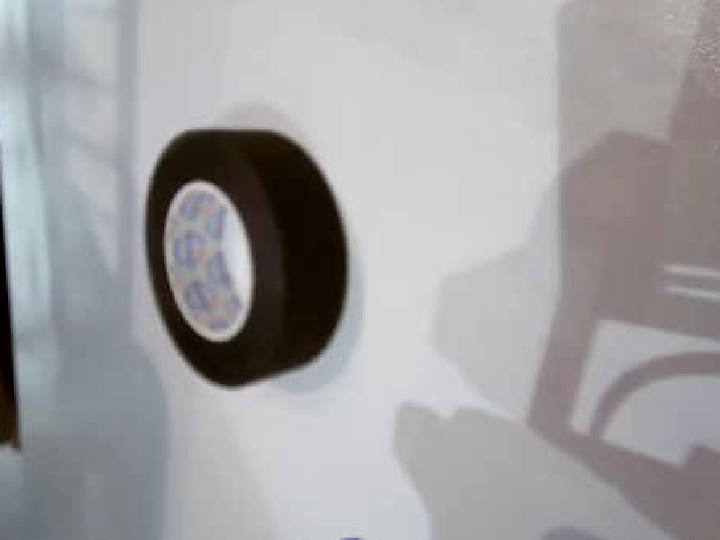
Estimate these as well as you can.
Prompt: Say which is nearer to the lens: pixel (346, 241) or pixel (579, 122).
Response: Pixel (579, 122) is closest.

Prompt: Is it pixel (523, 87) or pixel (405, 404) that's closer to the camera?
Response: Pixel (523, 87) is nearer.

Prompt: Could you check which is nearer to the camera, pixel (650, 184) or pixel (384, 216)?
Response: That would be pixel (650, 184).

